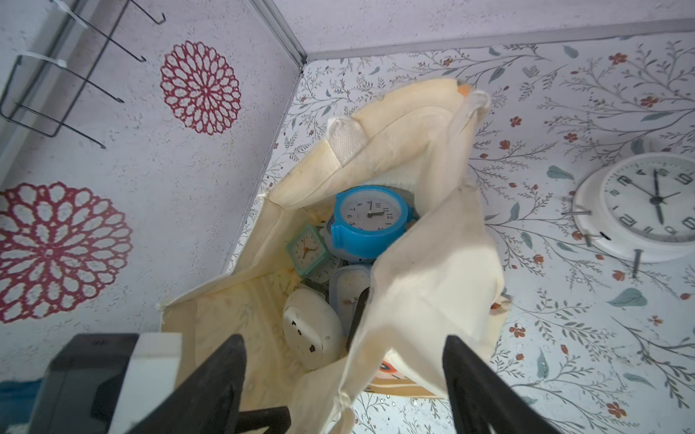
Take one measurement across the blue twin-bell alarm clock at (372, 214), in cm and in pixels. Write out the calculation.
True size ≈ 9.5 cm
Edges: (364, 258), (378, 186)
Size in pixels = √((378 − 364)² + (258 − 186)²) = 73 px
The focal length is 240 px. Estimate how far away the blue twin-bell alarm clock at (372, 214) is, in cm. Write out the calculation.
Depth = focal length × true size ÷ size in pixels = 240 × 9.5 ÷ 73 = 31.2 cm
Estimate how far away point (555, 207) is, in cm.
33.6
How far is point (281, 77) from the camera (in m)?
0.676
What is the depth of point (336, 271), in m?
0.362
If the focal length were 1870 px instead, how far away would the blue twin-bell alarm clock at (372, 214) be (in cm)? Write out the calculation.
Depth = focal length × true size ÷ size in pixels = 1870 × 9.5 ÷ 73 = 243.4 cm
